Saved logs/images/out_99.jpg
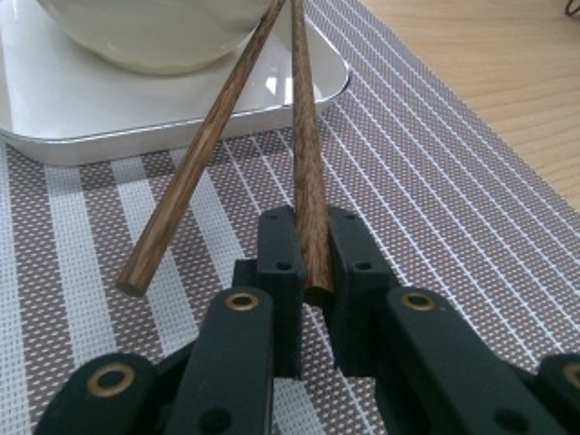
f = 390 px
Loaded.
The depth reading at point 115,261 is 0.124 m.
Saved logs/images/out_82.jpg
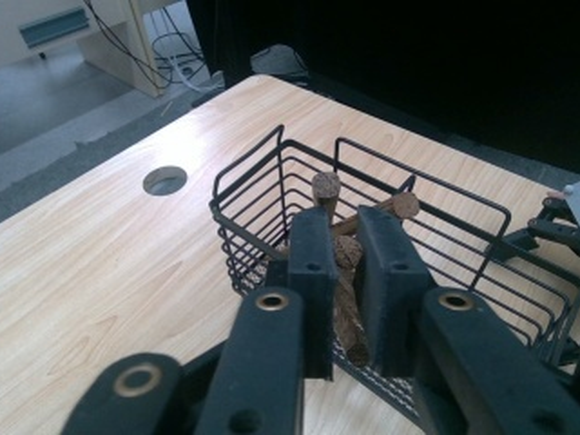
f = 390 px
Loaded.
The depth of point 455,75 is 1.142 m.
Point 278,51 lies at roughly 1.748 m from the camera.
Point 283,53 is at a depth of 1.744 m.
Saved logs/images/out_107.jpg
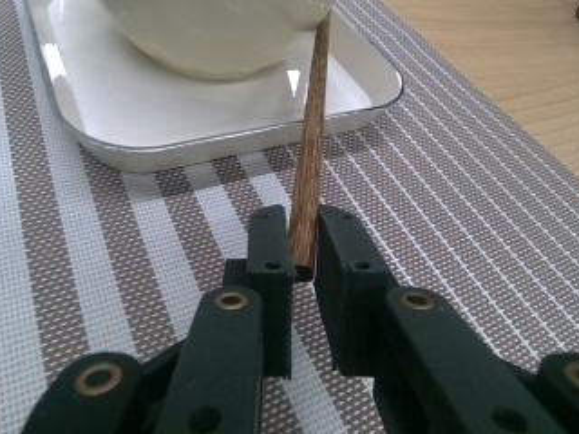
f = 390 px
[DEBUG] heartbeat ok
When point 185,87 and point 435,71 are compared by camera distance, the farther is point 435,71.
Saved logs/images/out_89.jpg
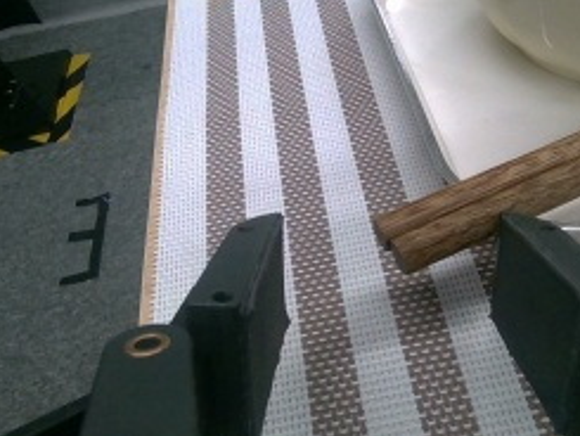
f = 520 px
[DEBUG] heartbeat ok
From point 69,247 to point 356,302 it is 0.940 m.
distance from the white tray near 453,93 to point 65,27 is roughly 1.521 m
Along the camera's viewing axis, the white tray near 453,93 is 0.161 m out.
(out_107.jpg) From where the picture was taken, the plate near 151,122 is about 0.159 m away.
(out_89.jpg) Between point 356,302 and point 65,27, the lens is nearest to point 356,302.
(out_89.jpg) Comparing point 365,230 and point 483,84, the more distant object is point 483,84.
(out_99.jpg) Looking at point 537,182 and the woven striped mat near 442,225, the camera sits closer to the woven striped mat near 442,225.
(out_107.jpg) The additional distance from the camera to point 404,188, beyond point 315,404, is 0.062 m.
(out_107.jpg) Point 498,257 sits 0.166 m from the camera.
